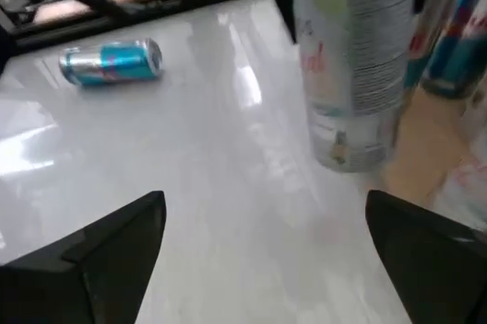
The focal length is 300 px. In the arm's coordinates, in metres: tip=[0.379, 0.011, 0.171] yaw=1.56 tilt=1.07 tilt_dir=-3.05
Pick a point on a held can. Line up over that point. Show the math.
Held can: at (350, 85)
Spot straight below the gripper: (290, 312)
Gap right in the image ≈ 0.047 m
Gap up in the image ≈ 0.070 m
Image right, in the arm's axes = (cos(yaw), sin(yaw)) = (cos(1.56), sin(1.56)) = (0.011, 1.000)
Image up, in the arm's axes = (-sin(yaw), cos(yaw)) = (-1.000, 0.011)
Move = gap right × image right + gap up × image up = 0.047 × (0.011, 1.000) + 0.070 × (-1.000, 0.011) = (-0.069, 0.048) m
Goal = tip + move = (0.379, 0.011) + (-0.069, 0.048) = (0.310, 0.059) m
Length of the move = √((-0.069)² + 0.048²) = 0.084 m
Lined up to begin with (within 0.02 m)? 0.084 ≥ 0.02, so no
